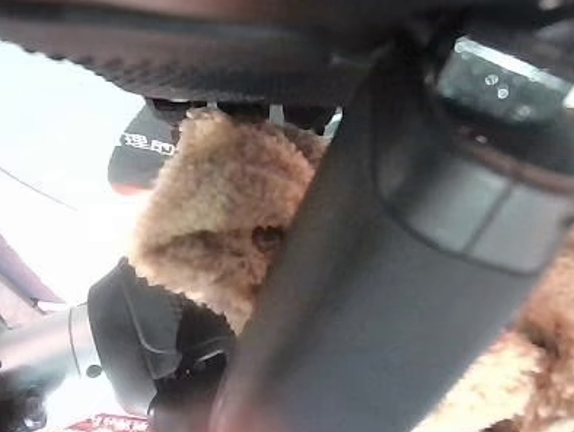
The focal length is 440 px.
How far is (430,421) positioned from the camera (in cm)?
9.2

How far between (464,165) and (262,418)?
0.184ft

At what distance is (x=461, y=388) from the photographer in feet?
0.290

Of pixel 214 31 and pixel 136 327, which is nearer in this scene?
pixel 214 31

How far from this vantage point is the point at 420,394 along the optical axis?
67 mm

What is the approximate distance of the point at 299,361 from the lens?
0.072 meters

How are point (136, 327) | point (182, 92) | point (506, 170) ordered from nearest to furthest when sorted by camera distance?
point (506, 170)
point (182, 92)
point (136, 327)

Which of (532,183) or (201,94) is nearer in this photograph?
(532,183)

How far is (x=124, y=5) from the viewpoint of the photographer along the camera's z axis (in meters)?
0.053

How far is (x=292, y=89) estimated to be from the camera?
74mm

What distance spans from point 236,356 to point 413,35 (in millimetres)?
65

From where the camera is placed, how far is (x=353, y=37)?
0.061 m

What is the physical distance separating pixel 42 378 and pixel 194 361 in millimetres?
68

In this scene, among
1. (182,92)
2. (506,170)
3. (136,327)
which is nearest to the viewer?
(506,170)

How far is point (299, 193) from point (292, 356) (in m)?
0.032

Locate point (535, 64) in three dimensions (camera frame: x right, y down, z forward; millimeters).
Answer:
(30, -18, 55)

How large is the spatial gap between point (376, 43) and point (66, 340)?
0.189m

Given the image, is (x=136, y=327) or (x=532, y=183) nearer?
(x=532, y=183)

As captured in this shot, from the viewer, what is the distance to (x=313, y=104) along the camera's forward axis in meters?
0.079

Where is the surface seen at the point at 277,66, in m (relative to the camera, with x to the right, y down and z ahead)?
(-0.001, -0.022, 0.065)

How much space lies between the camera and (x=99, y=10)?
5.4cm

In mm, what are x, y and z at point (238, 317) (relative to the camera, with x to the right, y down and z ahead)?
(-10, 21, 93)
